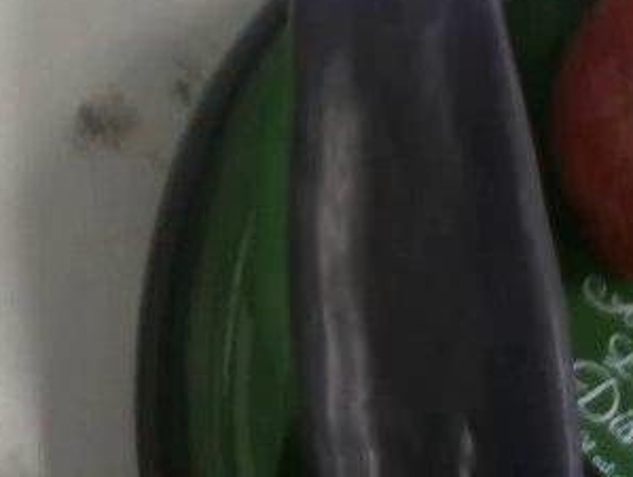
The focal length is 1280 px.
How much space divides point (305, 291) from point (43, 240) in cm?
8.1

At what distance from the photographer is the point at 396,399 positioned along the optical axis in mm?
156

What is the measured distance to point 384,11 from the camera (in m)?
0.17

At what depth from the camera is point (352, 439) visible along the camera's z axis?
15.4cm

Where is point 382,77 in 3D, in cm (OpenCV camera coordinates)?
(0.8, -2.0, 16.4)

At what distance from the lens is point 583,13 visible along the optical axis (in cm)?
24.3

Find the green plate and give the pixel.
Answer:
[244, 336]

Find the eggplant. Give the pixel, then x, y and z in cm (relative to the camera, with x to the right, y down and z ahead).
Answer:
(420,295), at (1.3, 0.7, 15.9)

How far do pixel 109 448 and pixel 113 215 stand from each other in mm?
42

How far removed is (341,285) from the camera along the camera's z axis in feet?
0.52

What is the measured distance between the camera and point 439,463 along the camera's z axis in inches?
6.08

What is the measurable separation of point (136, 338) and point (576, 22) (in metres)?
0.10

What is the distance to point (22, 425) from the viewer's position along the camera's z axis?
0.708ft

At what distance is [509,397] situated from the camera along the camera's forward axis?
0.16 m

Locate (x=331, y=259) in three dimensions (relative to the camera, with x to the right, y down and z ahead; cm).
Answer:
(0.2, 0.3, 15.9)

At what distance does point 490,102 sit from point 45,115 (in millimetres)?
95
